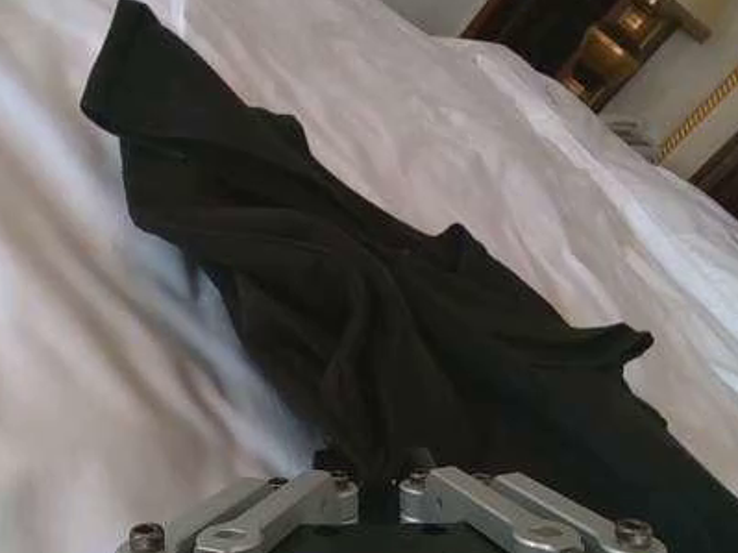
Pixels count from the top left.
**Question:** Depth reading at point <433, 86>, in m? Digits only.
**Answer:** 0.988

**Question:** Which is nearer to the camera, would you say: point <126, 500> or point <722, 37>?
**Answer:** point <126, 500>

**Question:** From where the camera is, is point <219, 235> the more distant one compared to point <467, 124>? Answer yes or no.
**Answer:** No

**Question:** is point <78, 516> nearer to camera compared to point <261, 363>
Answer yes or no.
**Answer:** Yes

